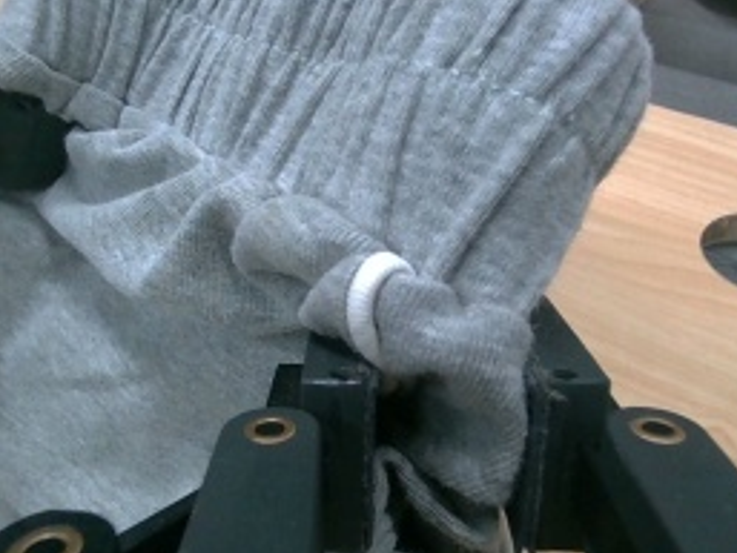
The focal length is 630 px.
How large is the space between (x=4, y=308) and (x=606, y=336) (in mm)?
198

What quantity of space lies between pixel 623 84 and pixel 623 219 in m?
0.21

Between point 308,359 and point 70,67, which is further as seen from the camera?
point 70,67

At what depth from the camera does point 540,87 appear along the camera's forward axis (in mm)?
82

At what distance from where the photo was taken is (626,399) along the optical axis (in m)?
0.22

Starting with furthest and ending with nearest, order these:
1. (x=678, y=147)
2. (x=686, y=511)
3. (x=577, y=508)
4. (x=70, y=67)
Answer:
(x=678, y=147)
(x=70, y=67)
(x=577, y=508)
(x=686, y=511)

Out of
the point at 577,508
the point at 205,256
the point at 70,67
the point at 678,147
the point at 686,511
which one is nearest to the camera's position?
the point at 686,511

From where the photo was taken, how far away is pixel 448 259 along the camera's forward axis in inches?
3.27

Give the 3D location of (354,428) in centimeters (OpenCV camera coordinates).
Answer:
(-0.2, 1.9, 7.7)

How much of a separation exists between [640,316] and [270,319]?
0.604 feet

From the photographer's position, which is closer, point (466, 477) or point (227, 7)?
point (466, 477)

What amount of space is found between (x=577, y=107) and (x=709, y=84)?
1.57 m

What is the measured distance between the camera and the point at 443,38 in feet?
0.29

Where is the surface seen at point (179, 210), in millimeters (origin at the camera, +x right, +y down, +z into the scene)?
(-34, -12, 112)

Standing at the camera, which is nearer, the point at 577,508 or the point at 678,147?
the point at 577,508

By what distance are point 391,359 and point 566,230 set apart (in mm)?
30

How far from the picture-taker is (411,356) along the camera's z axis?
8.0cm

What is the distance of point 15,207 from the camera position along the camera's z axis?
143 millimetres

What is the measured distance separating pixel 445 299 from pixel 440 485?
0.03 metres

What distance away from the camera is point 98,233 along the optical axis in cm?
11.9

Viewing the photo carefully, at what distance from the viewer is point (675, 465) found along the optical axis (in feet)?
0.20

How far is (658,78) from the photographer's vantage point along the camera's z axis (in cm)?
143.7

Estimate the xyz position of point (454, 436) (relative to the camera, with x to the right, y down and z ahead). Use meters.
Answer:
(0.012, 0.022, 0.084)
